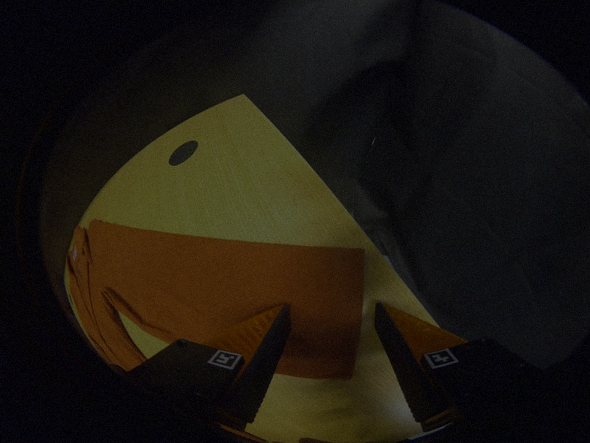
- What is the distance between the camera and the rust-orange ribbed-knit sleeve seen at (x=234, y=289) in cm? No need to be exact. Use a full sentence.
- The camera sees the rust-orange ribbed-knit sleeve seen at (x=234, y=289) at a depth of 15 centimeters.
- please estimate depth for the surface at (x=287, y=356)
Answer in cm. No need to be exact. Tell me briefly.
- The surface at (x=287, y=356) is at a depth of 11 centimeters.
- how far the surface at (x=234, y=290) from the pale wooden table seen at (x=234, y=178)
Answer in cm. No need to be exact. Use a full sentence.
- The distance of the surface at (x=234, y=290) from the pale wooden table seen at (x=234, y=178) is about 12 centimeters.
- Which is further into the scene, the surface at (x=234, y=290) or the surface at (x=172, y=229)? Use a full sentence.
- Of the surface at (x=234, y=290) and the surface at (x=172, y=229), the one farther from the camera is the surface at (x=172, y=229).
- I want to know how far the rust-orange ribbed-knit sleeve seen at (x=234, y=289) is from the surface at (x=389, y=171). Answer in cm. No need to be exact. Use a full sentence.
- Measured in 3D, the distance from the rust-orange ribbed-knit sleeve seen at (x=234, y=289) to the surface at (x=389, y=171) is 58 centimeters.
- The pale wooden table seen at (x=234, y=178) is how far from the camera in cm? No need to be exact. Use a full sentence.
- The pale wooden table seen at (x=234, y=178) lies at roughly 20 centimeters from the camera.
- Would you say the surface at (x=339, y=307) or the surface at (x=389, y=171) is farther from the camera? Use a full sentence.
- In terms of distance to the camera, between the surface at (x=339, y=307) and the surface at (x=389, y=171) the larger belongs to the surface at (x=389, y=171).
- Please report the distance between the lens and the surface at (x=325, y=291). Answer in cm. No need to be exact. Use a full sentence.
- From the look of it, the surface at (x=325, y=291) is 14 centimeters from the camera.
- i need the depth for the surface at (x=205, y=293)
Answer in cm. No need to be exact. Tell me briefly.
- The surface at (x=205, y=293) sits 15 centimeters from the camera.
